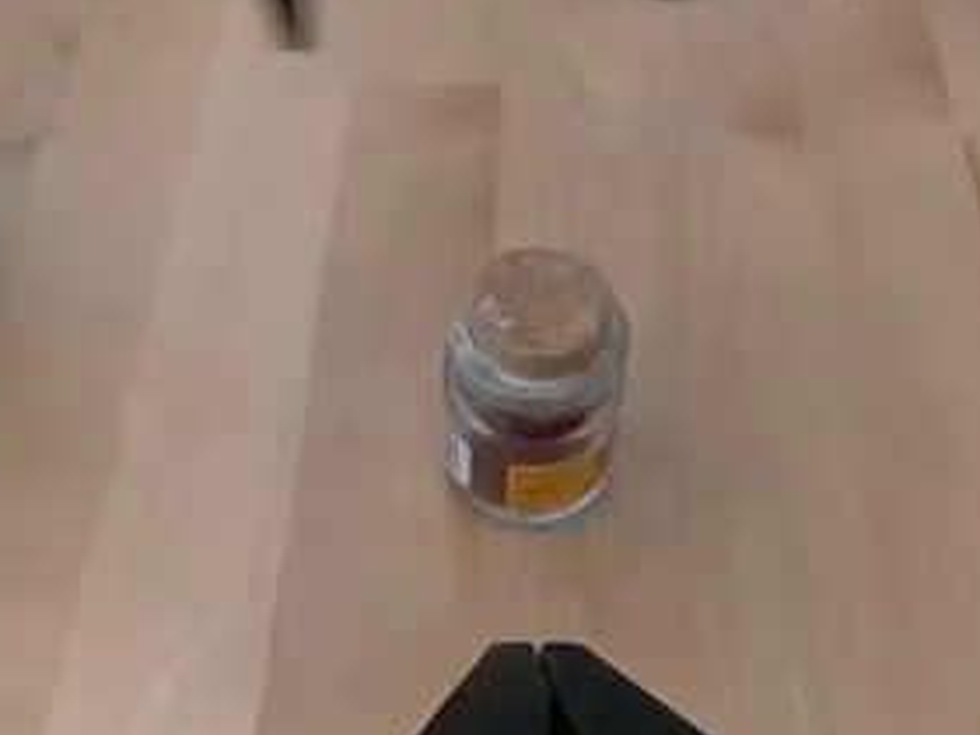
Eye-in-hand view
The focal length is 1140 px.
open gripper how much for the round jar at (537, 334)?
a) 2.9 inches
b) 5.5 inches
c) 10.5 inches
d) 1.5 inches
d
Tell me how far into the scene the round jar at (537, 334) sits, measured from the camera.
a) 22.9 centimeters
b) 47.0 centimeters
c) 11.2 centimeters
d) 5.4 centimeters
a
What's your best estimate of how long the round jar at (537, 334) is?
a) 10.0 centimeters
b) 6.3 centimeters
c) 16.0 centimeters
b
